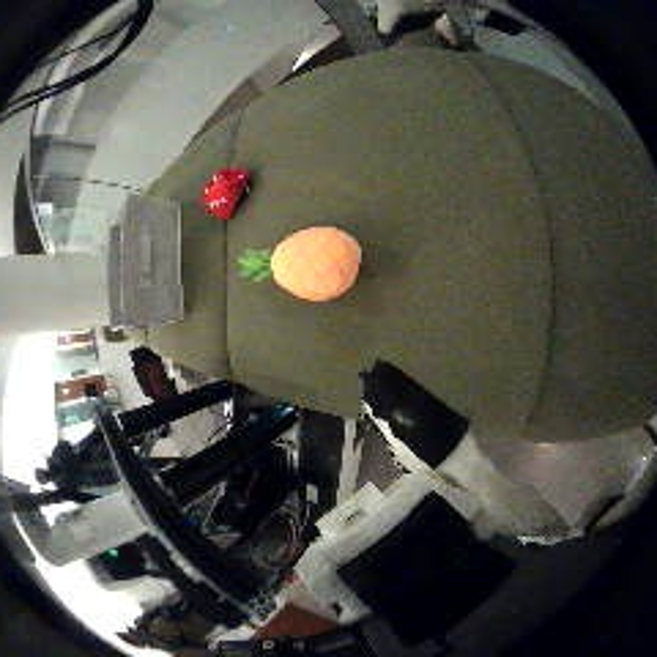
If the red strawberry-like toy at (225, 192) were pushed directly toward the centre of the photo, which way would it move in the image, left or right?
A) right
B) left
A
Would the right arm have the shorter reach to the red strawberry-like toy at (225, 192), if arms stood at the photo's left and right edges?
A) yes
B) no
B
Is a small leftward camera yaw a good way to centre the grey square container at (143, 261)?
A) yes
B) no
A
